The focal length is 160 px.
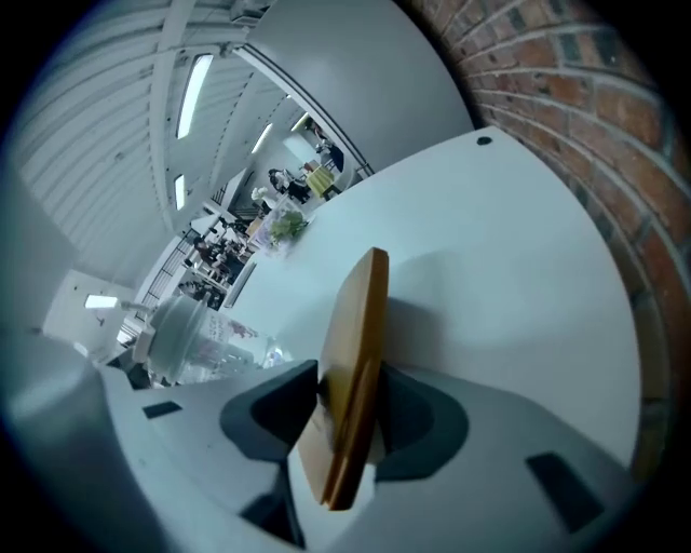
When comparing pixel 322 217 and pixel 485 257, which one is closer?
pixel 485 257

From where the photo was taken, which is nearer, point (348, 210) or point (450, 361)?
point (450, 361)

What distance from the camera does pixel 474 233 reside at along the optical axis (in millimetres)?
119

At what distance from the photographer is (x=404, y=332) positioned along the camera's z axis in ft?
0.395

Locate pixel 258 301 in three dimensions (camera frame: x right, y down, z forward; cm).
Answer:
(-22.3, 5.7, 38.4)

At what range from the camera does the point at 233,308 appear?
0.546 metres

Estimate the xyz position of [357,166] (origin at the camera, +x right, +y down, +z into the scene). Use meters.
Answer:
(0.056, -0.547, 0.701)

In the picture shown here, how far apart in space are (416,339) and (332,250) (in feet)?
0.653

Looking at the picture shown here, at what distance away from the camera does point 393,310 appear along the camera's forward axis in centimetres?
13.7

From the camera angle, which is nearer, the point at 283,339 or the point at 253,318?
the point at 283,339

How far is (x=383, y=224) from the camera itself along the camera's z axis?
215 millimetres

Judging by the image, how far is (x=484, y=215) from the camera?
119 millimetres

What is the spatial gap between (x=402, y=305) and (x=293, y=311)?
17.3 centimetres

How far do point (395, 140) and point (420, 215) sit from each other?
65.2 centimetres

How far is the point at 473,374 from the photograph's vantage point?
0.075 meters

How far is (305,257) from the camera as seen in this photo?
1.081 ft

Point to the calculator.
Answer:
(356, 347)

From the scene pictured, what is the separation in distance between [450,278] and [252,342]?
227 mm
